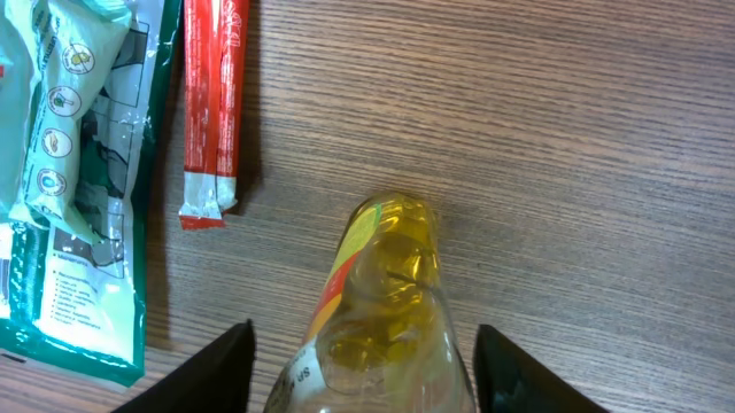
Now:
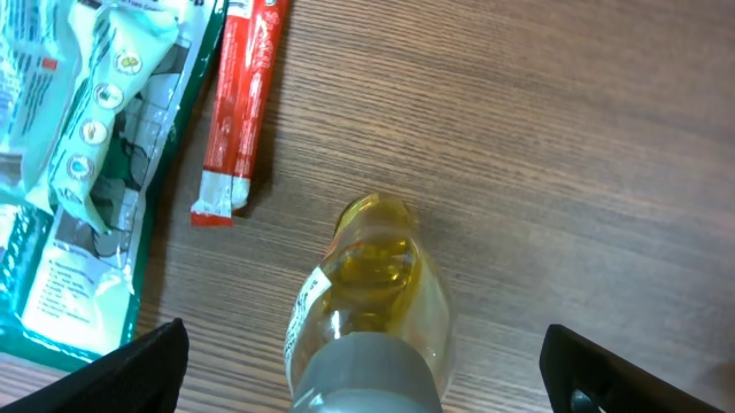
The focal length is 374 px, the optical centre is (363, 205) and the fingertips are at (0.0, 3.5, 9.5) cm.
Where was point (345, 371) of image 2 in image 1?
out of view
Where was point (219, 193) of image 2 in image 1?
[204, 195]
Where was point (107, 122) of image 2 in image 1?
[68, 130]
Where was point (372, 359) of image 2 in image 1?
out of view
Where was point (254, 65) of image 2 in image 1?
[222, 45]
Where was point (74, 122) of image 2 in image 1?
[35, 133]
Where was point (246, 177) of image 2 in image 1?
[230, 175]
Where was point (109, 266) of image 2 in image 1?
[108, 275]
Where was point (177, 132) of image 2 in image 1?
[153, 130]
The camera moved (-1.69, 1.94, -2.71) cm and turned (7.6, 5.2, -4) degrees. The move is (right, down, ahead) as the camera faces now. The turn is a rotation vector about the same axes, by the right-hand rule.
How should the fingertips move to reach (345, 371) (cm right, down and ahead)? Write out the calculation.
In image 1: out of view, so can't triangulate
Estimated depth: about 7.6 cm
Right of the camera = (x - centre x) * depth / focal length = (345 - 363) * 7.6 / 374 = -0.4 cm
Down from the camera = (y - centre y) * depth / focal length = (371 - 205) * 7.6 / 374 = 3.4 cm
Offset = (right, down, depth) - fingertips = (-0.4, 3.4, 7.6) - (0.0, 3.5, 9.5) = (-0.4, -0.1, -1.9) cm
Is that point where the fingertips would close? yes
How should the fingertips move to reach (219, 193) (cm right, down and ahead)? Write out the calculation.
In image 1: (204, 195)
Lens distortion: small
Without the rotation = (204, 195) rotated by (-7.6, -5.2, 4) degrees = (161, 233)
Shift in x = 161 - 219 = -58 px
Pixels from centre = 161 - 363 = -202 px
Depth = (focal length * move right - pixels from centre * move ahead) / shift = (374 * (-1.69) - (-202) * (-2.71)) / (-58) = (-632.06 - 547.42) / (-58) = -1179.48 / (-58) = 20.3 cm
Right of the camera = (x - centre x) * depth / focal length = (219 - 363) * 20.3 / 374 = -7.8 cm
Down from the camera = (y - centre y) * depth / focal length = (193 - 205) * 20.3 / 374 = -0.7 cm
Offset = (right, down, depth) - fingertips = (-7.8, -0.7, 20.3) - (0.0, 3.5, 9.5) = (-7.8, -4.2, 10.8) cm
Is that point where the fingertips would close? no
